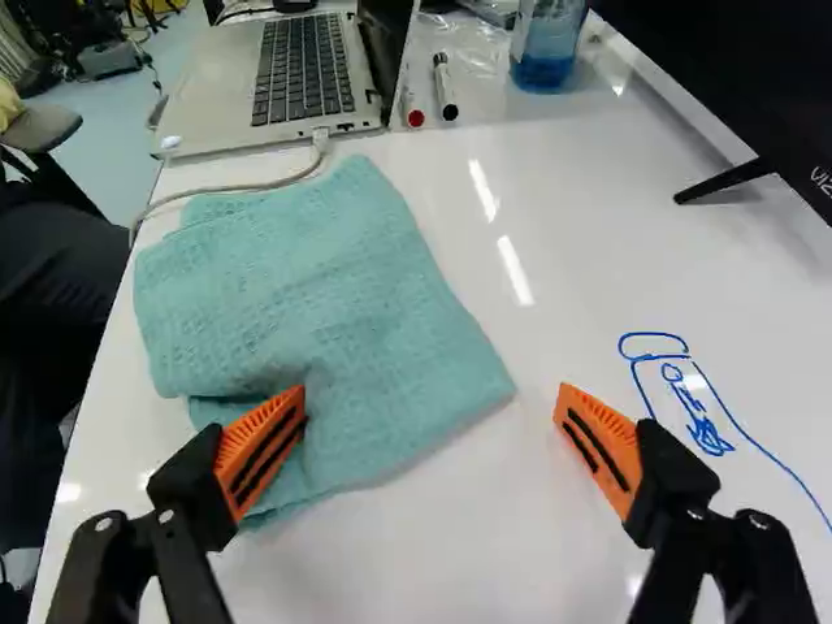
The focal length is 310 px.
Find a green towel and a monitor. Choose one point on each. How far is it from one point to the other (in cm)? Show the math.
Green towel: at (312, 313), depth: about 17.7 cm
Monitor: at (741, 77), depth: about 22.5 cm
Gap across the image: about 35.5 cm
Depth gap = 22.5 - 17.7 = 4.8 cm
Distance = sqrt(gap across the image^2 + depth gap^2) = sqrt(35.5^2 + 4.8^2) = 35.8 cm
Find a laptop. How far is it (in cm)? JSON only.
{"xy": [280, 77], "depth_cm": 34.8}
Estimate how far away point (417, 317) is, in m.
0.191
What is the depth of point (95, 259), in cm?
43.4
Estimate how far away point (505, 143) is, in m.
0.303
